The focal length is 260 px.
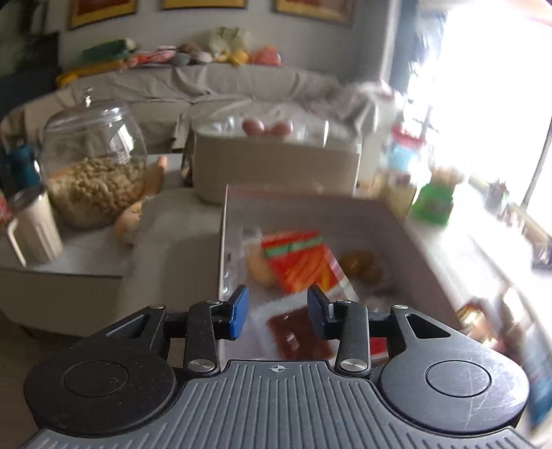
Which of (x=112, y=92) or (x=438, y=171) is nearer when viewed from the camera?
(x=438, y=171)

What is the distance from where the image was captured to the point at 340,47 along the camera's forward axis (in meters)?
1.792

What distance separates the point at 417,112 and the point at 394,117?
89.40 inches

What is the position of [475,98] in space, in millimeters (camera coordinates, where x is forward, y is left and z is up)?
(2008, -2299, 1511)

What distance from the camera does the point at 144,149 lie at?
1.787 feet

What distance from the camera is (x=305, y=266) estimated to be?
0.239 meters

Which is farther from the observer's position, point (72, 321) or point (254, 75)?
point (254, 75)

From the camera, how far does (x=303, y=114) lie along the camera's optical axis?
4.811 ft

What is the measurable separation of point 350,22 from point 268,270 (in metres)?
2.435

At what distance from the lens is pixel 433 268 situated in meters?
0.214

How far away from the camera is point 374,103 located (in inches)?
53.11

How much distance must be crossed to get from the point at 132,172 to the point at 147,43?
1.852m

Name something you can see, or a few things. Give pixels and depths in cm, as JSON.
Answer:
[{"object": "brown sealed packet", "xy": [298, 333], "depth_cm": 18.7}, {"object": "red-orange cracker packet", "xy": [300, 264], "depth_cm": 24.0}, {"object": "open cardboard box", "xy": [396, 241], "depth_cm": 27.0}]

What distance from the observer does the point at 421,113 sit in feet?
9.780

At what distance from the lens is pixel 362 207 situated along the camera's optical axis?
0.980 ft

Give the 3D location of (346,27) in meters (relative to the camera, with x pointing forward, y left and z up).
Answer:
(1.686, -0.621, 1.776)

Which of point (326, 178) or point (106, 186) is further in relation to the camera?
point (106, 186)

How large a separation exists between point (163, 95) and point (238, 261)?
189.8 centimetres
